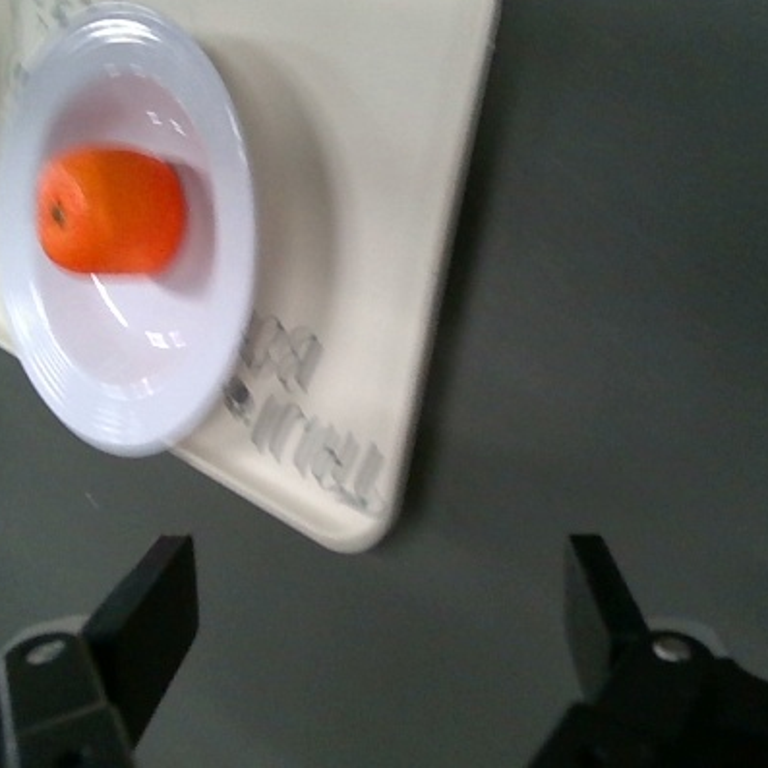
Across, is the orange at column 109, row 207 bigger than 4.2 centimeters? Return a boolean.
true
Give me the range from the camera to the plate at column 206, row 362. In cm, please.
35.9 centimeters
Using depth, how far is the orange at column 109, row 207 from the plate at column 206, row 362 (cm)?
8.6 centimeters
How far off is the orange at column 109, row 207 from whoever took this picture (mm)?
350 millimeters
